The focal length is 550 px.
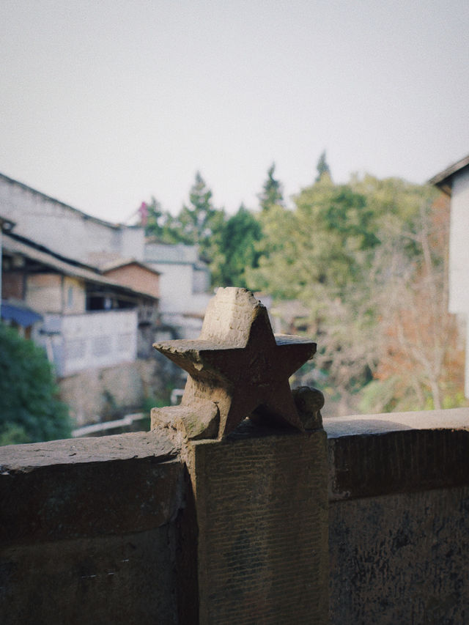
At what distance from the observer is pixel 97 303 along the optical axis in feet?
57.0

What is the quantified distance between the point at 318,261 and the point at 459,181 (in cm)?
1094

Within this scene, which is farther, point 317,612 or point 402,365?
point 402,365

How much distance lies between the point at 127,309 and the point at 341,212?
31.8 feet

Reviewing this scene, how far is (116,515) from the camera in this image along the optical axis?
1.46 m

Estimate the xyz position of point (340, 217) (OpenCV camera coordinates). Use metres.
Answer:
(4.28, -3.82, 22.39)

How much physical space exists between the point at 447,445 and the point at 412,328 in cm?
1471

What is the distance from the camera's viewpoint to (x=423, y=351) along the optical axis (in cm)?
1455

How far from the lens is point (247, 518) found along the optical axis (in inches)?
58.7

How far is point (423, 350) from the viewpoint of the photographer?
48.0ft

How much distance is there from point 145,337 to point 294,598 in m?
18.8

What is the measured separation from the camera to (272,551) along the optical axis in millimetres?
1522

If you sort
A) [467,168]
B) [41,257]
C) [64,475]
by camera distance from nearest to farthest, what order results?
1. [64,475]
2. [467,168]
3. [41,257]

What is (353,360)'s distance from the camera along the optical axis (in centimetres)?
1917

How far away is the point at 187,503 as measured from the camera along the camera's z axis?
150 cm

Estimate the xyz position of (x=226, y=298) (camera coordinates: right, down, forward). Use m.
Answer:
(-0.02, -0.04, 1.57)

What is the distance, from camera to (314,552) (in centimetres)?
158

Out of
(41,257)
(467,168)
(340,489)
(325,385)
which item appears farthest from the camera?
(325,385)

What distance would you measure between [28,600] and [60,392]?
14372mm

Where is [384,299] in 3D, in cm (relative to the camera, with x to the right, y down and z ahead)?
(462, -41, 1708)

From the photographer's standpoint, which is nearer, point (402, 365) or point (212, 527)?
point (212, 527)

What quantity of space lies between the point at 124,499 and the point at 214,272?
2842 cm
